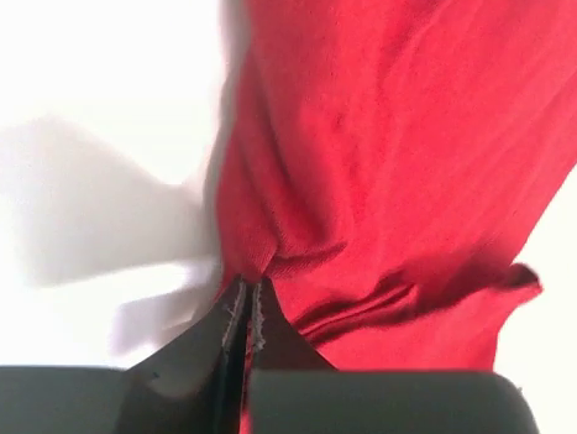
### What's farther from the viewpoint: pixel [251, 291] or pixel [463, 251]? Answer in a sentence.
Of pixel [251, 291] and pixel [463, 251], the one sitting further away is pixel [463, 251].

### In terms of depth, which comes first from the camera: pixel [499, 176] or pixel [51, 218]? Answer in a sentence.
Comparing pixel [499, 176] with pixel [51, 218], the nearer to the camera is pixel [51, 218].

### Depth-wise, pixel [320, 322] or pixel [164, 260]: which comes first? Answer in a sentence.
Comparing how far pixel [320, 322] and pixel [164, 260] are from the camera, the nearer is pixel [164, 260].

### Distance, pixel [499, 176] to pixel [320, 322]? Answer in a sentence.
Pixel [499, 176] and pixel [320, 322] are 11.8 cm apart.

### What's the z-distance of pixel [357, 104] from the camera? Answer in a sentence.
The camera sees pixel [357, 104] at a depth of 14.9 cm.

